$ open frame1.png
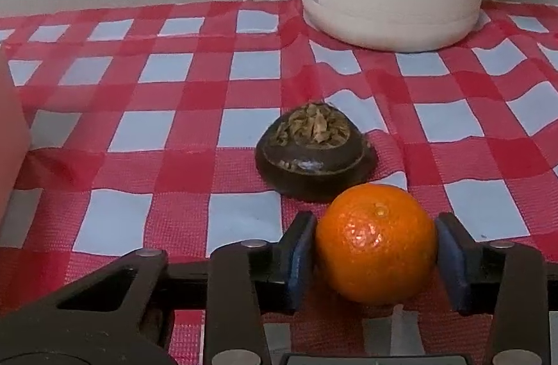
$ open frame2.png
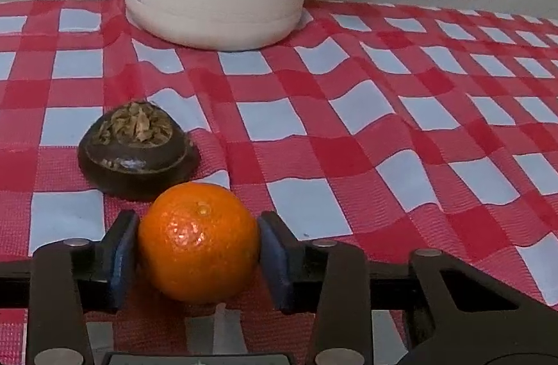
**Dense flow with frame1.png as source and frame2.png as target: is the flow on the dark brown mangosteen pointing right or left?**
left

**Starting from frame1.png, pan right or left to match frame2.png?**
right

